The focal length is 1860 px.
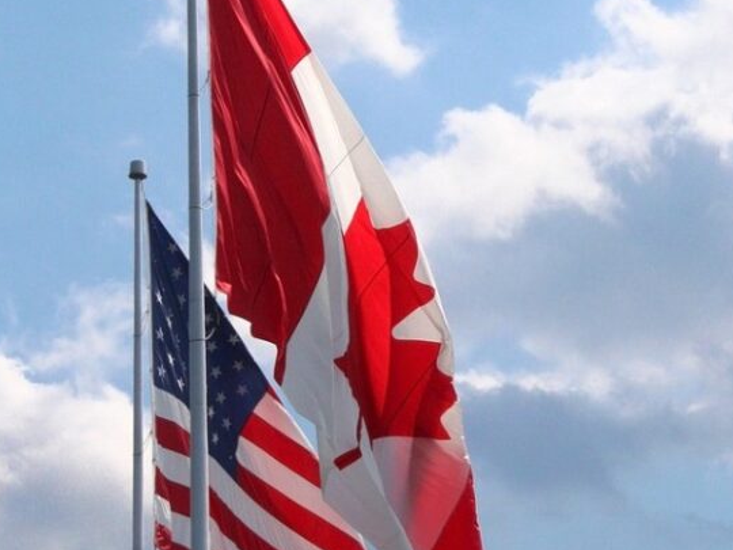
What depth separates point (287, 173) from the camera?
18428 mm

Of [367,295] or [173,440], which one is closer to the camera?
[367,295]

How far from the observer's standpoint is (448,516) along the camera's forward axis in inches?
720

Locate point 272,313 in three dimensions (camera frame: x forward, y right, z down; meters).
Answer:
(18.12, -0.92, 0.37)

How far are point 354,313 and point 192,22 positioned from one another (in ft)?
11.6

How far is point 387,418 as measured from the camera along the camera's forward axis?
18282mm

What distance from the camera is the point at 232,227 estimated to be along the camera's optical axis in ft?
60.4

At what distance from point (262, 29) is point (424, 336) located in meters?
3.54

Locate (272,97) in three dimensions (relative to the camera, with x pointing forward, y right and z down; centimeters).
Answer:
(1867, -95, -179)

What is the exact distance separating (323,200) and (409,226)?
4.00ft

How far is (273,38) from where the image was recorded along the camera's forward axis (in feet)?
62.2

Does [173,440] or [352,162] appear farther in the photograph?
[173,440]

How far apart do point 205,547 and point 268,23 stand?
5357 millimetres

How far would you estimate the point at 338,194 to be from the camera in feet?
61.8

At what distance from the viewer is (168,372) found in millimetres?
23639

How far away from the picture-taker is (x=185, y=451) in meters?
23.2

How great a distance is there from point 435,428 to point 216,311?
17.9ft

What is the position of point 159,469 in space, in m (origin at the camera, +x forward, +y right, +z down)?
(23.45, -2.61, 2.45)

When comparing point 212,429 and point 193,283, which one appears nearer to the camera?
point 193,283

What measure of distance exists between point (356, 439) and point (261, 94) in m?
3.71

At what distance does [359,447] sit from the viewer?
689 inches
